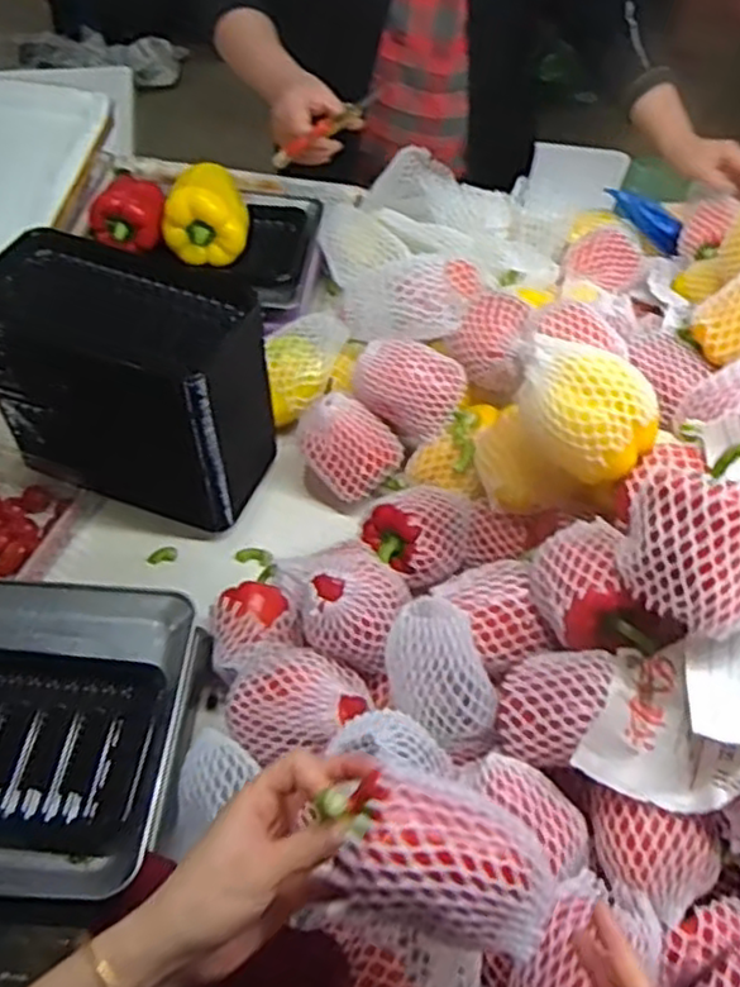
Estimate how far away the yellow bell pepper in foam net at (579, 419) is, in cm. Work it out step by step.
Opposite edges: (588, 345), (588, 486)
Actual span ≈ 11.7 cm
Span in pixels = 486 - 345 = 141 px
Focal length ≈ 820 px
Depth = focal length · actual span / span in pixels = 820 · 11.7 / 141 = 68.0 cm
